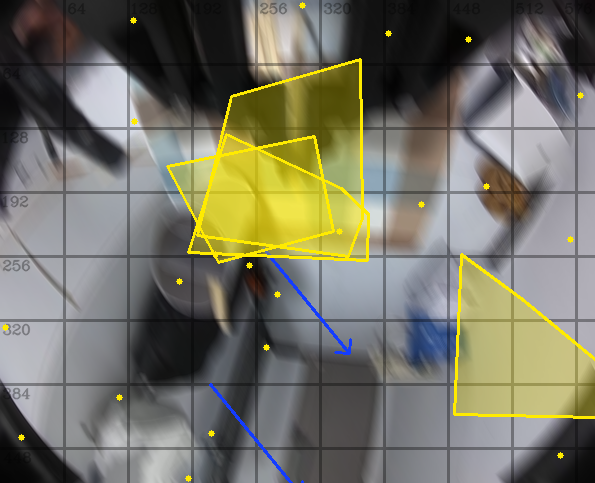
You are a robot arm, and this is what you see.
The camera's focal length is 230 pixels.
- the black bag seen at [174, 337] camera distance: 16 in
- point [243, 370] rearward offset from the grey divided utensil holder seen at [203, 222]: 22 in
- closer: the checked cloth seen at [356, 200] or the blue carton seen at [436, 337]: the checked cloth
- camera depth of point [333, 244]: 39 in
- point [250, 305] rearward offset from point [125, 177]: 29 in
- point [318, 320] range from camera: 61 in
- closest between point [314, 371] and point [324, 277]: point [324, 277]
